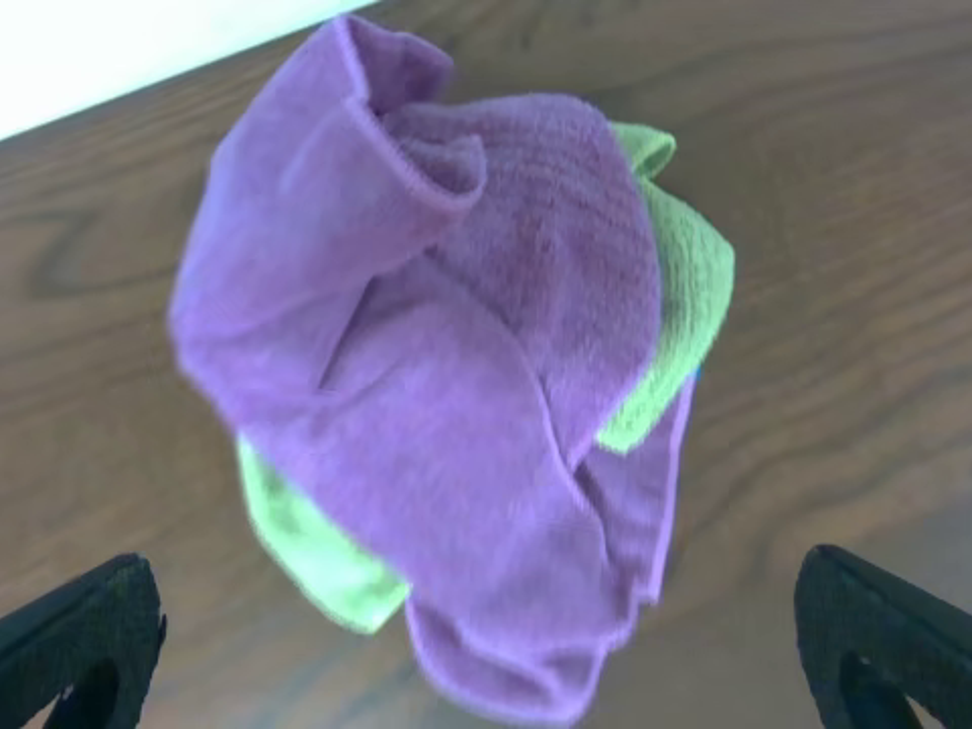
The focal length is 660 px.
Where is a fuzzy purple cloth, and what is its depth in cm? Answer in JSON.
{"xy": [414, 314], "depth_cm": 22.8}
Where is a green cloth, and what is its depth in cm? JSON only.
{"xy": [341, 576], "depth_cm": 24.9}
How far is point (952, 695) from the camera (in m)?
0.061
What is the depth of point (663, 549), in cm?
27.0
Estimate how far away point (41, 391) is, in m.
0.319
